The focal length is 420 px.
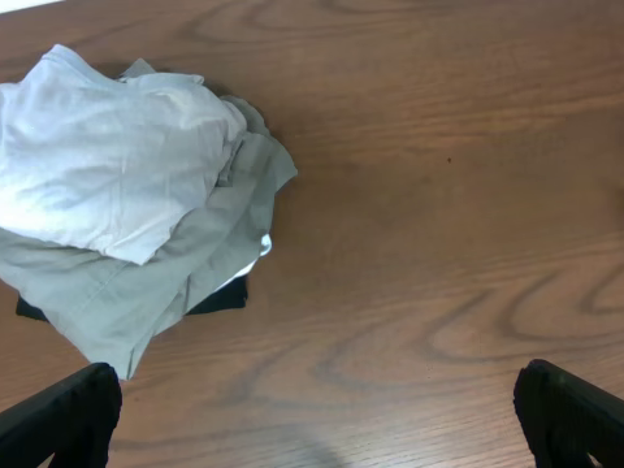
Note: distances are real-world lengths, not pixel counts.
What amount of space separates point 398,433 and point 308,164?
1.047ft

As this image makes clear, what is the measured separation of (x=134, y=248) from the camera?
1.115ft

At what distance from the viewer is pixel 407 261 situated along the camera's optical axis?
0.485 m

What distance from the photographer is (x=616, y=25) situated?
563mm

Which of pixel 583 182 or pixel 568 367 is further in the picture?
pixel 583 182

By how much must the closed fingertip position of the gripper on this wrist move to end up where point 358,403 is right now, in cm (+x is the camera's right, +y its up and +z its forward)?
(4.8, -14.6, 35.2)

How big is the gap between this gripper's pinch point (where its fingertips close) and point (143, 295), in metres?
0.286

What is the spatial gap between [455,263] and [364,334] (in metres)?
0.133

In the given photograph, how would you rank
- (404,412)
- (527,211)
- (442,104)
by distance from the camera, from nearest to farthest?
(404,412) < (527,211) < (442,104)

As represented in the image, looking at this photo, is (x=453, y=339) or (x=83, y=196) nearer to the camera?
(x=83, y=196)

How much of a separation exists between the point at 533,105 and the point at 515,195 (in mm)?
128

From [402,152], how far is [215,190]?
0.253m

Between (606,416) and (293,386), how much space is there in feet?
1.356

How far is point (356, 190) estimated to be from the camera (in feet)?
1.668

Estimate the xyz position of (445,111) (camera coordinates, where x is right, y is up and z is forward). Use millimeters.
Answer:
(170, 156, 534)

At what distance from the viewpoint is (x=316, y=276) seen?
0.483 m

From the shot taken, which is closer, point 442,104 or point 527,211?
point 527,211

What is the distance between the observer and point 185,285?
14.35 inches

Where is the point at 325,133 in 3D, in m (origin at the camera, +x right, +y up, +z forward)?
(0.017, 0.126, 0.529)

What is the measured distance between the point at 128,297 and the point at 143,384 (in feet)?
0.534

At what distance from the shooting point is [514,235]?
489mm

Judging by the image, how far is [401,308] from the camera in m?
0.471

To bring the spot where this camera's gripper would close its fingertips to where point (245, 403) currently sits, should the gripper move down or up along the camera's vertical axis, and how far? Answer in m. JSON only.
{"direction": "down", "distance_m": 0.147}

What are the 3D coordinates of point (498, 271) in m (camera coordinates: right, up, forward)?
(0.214, -0.042, 0.479)

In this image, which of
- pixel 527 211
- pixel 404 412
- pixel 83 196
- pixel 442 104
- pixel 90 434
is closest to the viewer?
pixel 90 434

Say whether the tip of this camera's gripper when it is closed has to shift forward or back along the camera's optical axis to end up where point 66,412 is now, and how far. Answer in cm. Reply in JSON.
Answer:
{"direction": "back", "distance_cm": 1.8}

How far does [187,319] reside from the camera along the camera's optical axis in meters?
0.473
